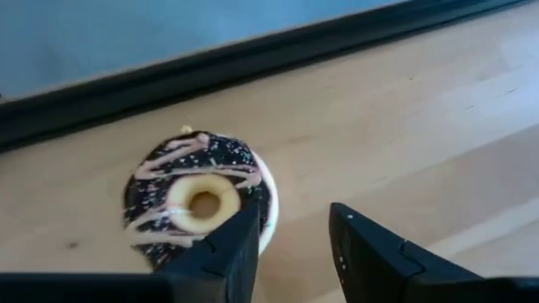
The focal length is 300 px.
### The chocolate donut at pixel (195, 195): move left or right to align with the gripper?
right

### Answer right or left: which side of the black rail at pixel (249, 64) is the gripper on in the image?
right

### On the screen, which way vertically is the black rail at pixel (249, 64) from the chocolate donut at pixel (195, 195)? Up or down?
up

### Advancing 100 millimeters: do the gripper fingertips pass the chocolate donut at pixel (195, 195)? Write 1 for yes and 0 for no.
1

### Is a 40 millimeters forward movement of the gripper going to overshoot the black rail at pixel (249, 64) with the fingertips? Write 1 for yes and 0 for no.
0

